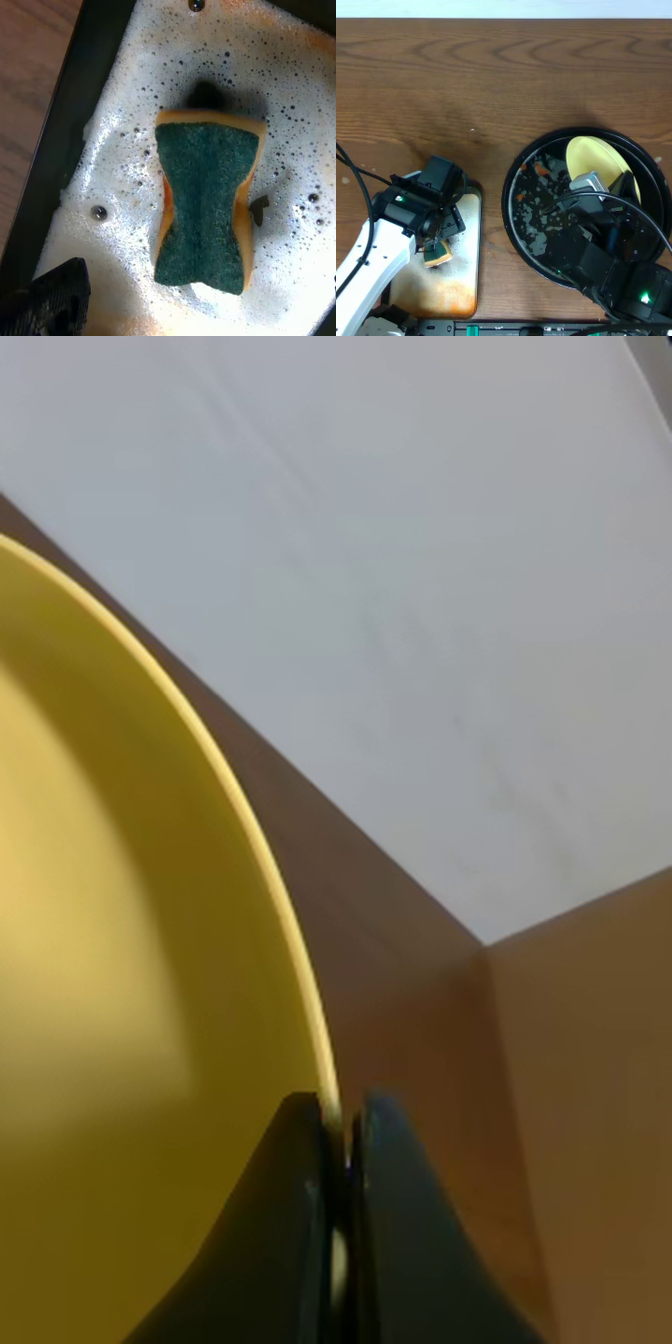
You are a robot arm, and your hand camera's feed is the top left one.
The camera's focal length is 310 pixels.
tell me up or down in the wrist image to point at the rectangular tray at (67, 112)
up

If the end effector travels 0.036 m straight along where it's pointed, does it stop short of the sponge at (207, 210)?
Yep.

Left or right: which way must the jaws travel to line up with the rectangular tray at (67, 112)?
left

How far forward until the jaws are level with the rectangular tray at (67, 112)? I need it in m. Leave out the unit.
0.080

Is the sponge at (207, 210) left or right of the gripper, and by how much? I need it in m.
left by 0.002

